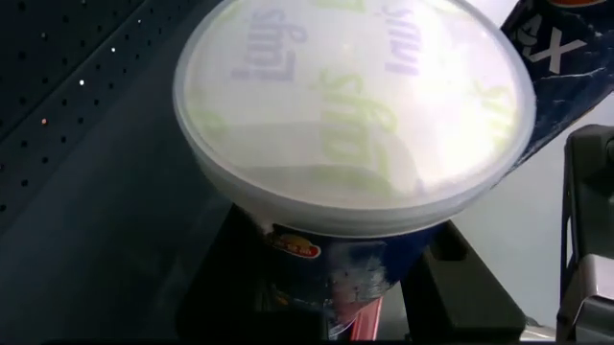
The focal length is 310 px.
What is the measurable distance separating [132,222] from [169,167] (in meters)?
0.059

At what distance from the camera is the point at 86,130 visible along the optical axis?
320mm

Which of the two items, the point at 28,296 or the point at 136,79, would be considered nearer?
the point at 28,296

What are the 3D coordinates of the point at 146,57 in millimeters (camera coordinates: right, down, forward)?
(-191, -149, 379)

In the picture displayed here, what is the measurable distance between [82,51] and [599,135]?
0.651m

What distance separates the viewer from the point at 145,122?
32.7cm

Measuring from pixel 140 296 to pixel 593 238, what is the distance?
0.491 meters

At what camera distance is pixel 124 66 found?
352 mm

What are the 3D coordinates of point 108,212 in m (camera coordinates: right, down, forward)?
(-0.169, 0.027, 0.272)

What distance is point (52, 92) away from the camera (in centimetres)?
28.1

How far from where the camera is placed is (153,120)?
0.328 metres

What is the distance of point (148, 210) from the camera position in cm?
27.3

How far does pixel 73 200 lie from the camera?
10.96 inches

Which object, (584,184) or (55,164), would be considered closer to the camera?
(55,164)

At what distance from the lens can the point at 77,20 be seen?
0.289m

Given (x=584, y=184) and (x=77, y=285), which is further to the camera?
(x=584, y=184)

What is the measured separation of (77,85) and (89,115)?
31 mm
